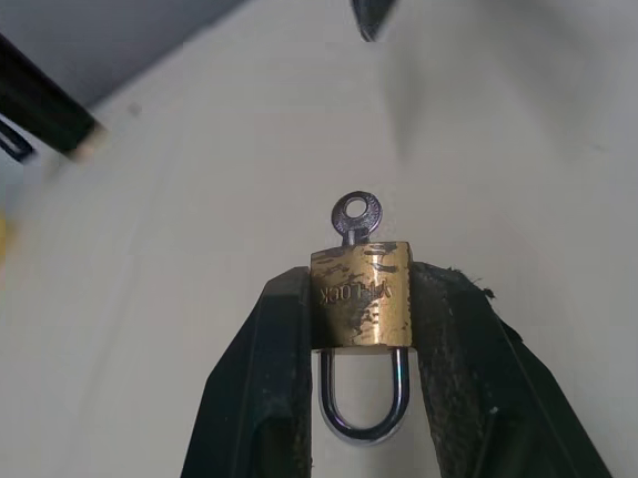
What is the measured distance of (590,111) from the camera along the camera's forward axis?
0.581ft

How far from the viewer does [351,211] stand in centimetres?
10.9

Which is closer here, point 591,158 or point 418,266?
point 418,266

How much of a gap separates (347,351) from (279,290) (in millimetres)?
23

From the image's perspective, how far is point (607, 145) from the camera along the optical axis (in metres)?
0.164

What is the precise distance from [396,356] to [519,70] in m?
0.179

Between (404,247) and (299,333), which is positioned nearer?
(299,333)

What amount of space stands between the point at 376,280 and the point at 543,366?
0.119ft

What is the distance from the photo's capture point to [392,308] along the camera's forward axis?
89 millimetres

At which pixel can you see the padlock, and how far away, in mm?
[362,296], 91 mm

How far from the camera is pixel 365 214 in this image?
0.339 ft

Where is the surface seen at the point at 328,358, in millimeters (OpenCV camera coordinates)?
(2, 28, 100)

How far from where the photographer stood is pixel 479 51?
9.14 inches

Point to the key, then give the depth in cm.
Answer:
(354, 215), 10.6 cm

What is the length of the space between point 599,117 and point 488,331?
151 millimetres

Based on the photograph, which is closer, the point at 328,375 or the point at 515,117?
the point at 328,375

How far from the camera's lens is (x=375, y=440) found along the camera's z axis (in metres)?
0.095

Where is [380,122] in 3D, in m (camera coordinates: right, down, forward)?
(0.034, -0.066, 0.246)

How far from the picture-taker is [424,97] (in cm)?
23.7
